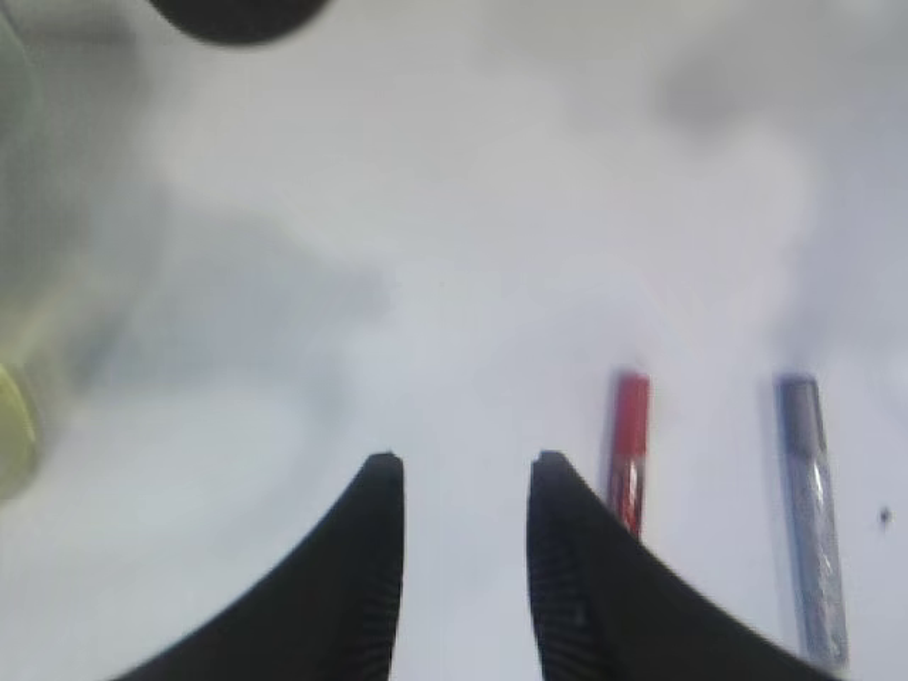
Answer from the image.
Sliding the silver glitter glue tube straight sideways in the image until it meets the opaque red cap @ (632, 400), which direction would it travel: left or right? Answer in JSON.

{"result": "left"}

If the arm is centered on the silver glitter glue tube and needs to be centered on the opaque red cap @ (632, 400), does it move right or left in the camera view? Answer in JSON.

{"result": "left"}

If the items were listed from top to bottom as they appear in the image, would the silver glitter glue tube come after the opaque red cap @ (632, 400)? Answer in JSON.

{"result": "yes"}

